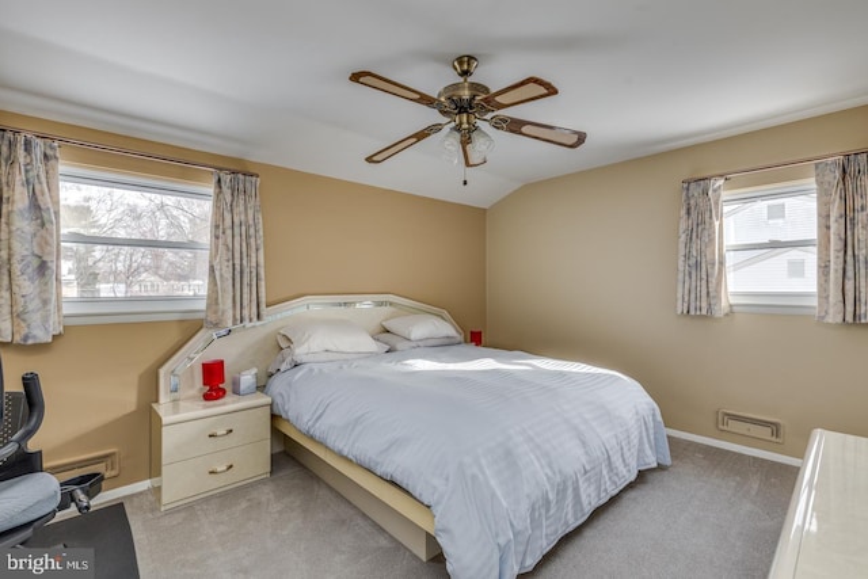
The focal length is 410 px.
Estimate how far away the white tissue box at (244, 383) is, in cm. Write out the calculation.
Edge pixels: (246, 369), (246, 395)
True span ≈ 18.7 cm
Span in pixels = 395 − 369 = 26 px
Distance = focal length × true span ÷ span in pixels = 410 × 18.7 ÷ 26 = 294.9 cm
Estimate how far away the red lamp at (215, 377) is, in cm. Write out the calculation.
Edge pixels: (212, 360), (215, 400)
True span ≈ 28.6 cm
Span in pixels = √((215 − 212)² + (400 − 360)²) = 40 px
Distance = focal length × true span ÷ span in pixels = 410 × 28.6 ÷ 40 = 293.1 cm
